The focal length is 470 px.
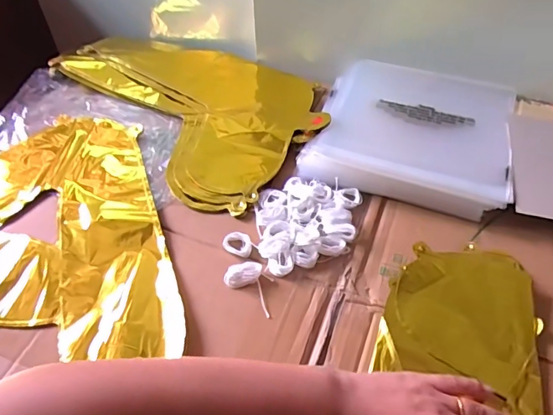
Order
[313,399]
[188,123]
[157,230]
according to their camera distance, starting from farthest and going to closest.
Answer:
[188,123] > [157,230] > [313,399]

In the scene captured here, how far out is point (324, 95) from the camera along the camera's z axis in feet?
2.147

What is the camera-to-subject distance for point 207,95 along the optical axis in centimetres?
69.1

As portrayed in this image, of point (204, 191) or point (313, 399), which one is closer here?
point (313, 399)

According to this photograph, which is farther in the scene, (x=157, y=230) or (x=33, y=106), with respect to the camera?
(x=33, y=106)

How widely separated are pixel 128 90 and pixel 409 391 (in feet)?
1.758

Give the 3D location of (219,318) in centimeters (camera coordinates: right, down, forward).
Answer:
(-5.2, 10.2, 43.4)

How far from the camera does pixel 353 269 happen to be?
0.468 metres

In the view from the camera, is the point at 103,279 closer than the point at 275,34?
Yes

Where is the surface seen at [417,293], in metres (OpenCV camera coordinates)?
(0.131, 0.079, 0.438)

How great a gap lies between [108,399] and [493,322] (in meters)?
0.324

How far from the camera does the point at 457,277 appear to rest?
1.455 ft

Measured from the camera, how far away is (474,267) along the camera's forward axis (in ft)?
1.470

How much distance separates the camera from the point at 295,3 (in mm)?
662

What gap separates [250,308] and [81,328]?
15.3 cm

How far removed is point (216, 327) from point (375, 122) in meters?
0.317

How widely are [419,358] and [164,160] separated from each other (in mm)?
360

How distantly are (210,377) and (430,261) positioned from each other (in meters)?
0.252

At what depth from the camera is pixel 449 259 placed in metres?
0.457

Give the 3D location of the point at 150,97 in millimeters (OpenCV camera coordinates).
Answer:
(-178, -155, 667)

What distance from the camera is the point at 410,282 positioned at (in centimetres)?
44.7

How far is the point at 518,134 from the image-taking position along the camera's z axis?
566mm

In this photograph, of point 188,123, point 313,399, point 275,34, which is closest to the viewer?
point 313,399
